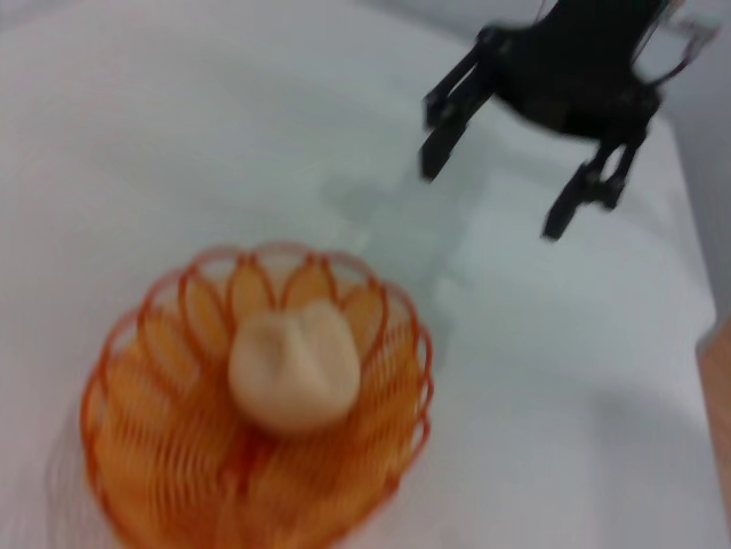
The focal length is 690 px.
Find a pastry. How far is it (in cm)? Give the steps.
Location: (295, 368)
Edges: (229, 387), (358, 355)
Size in the image = √((358 − 229)² + (387 − 355)²) = 133 px
Real size ≈ 5.6 cm
Depth = focal length × real size ÷ size in the image = 690 × 5.6 ÷ 133 = 29.1 cm
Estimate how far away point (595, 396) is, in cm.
39.5
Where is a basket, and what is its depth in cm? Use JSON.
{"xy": [171, 458], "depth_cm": 27.7}
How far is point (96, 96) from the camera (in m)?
0.475
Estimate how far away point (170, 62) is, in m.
0.538
